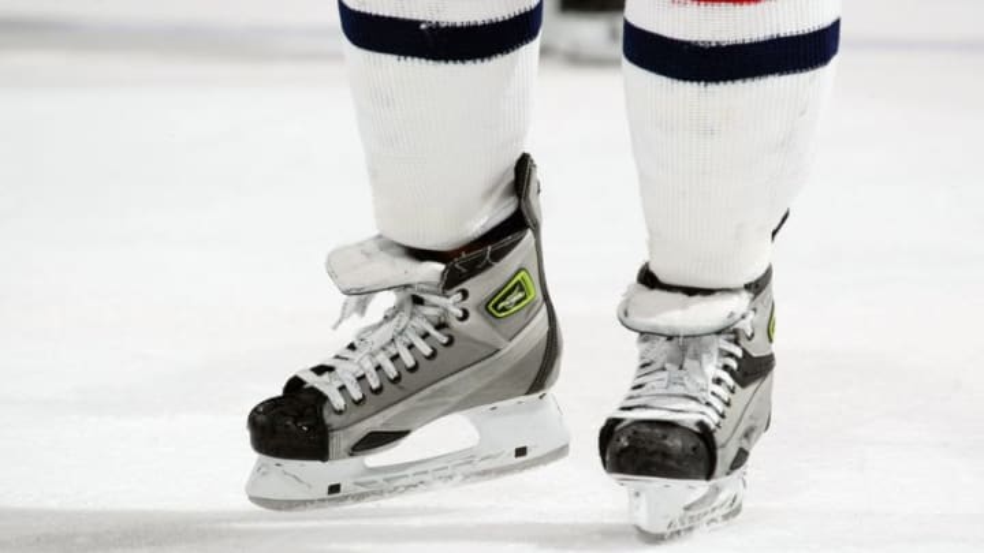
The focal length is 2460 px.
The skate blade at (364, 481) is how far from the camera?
That's 2.12 meters.

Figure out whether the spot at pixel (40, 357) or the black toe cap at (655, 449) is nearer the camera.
The black toe cap at (655, 449) is nearer.

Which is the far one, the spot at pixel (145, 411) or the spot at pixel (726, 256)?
The spot at pixel (145, 411) is deeper.

